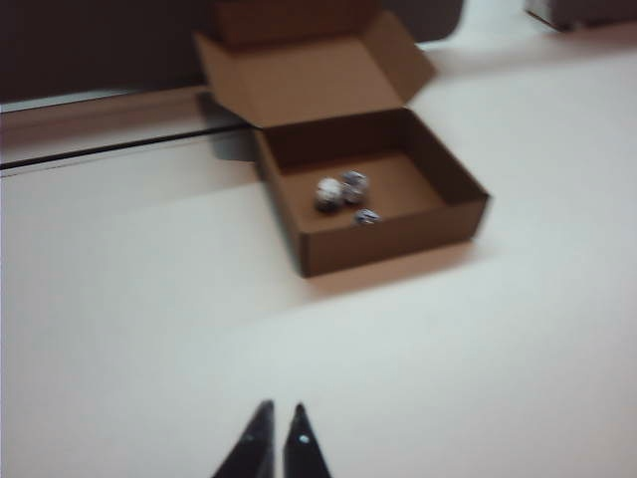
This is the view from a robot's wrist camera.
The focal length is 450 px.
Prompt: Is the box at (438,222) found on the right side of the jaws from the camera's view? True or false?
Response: True.

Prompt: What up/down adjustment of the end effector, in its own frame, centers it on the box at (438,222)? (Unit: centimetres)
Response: 12.9 centimeters down.

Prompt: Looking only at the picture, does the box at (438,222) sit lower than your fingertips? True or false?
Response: False.

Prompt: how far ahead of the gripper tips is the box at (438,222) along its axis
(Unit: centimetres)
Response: 35.0 centimeters.

